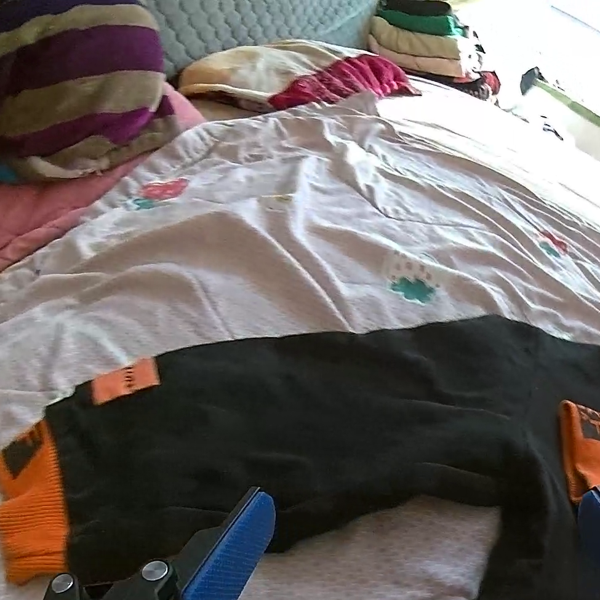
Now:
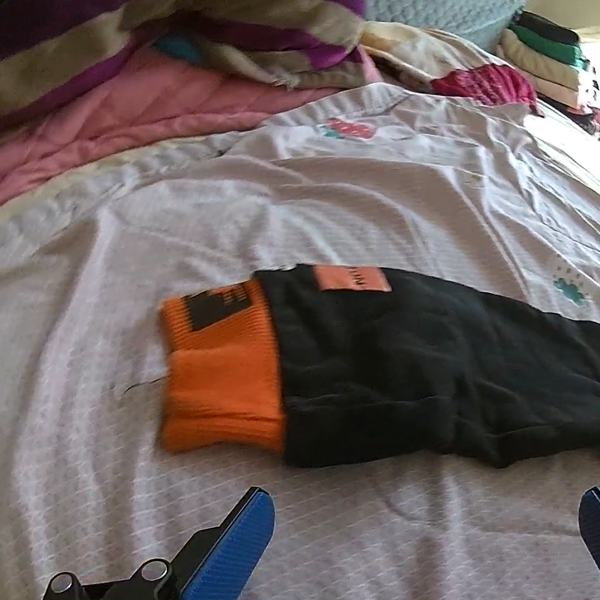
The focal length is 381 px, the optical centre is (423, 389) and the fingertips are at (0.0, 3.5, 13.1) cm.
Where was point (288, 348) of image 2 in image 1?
[70, 478]
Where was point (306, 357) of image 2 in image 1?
[83, 484]
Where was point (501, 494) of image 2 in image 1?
[282, 583]
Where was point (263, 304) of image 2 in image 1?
[51, 440]
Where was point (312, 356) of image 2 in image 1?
[87, 480]
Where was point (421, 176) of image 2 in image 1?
[211, 225]
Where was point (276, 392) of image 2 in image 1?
[64, 524]
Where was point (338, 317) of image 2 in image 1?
[108, 431]
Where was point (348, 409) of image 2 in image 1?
[103, 535]
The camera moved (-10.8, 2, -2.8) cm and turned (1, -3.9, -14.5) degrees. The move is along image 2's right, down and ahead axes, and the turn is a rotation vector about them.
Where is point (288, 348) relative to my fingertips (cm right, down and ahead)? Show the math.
Match in image 1: (70, 478)
Lens distortion: too large to triangulate
Estimated depth ≈ 15.8 cm
Right of the camera ≈ -5.9 cm
Down from the camera ≈ -1.8 cm
Offset = (right, down, depth) − fingertips = (-5.9, -1.8, 15.8) − (0.0, 3.5, 13.1) = (-5.9, -5.3, 2.7) cm
If I closed now, would that point be between the fingertips? no
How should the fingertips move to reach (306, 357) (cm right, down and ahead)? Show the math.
Match in image 1: (83, 484)
Lens distortion: too large to triangulate
Estimated depth ≈ 16.0 cm
Right of the camera ≈ -5.1 cm
Down from the camera ≈ -1.4 cm
Offset = (right, down, depth) − fingertips = (-5.1, -1.4, 16.0) − (0.0, 3.5, 13.1) = (-5.1, -4.9, 2.9) cm
If I closed now, would that point be between the fingertips? no
